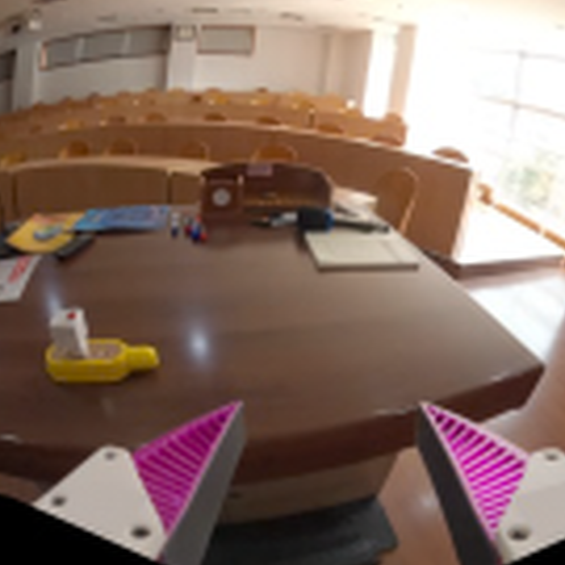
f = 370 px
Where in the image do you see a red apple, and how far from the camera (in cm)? I can't see the red apple here.
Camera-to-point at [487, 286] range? About 282.7 cm.
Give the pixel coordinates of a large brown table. [286, 341]
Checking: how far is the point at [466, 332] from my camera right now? About 61.7 cm.
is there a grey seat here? No.
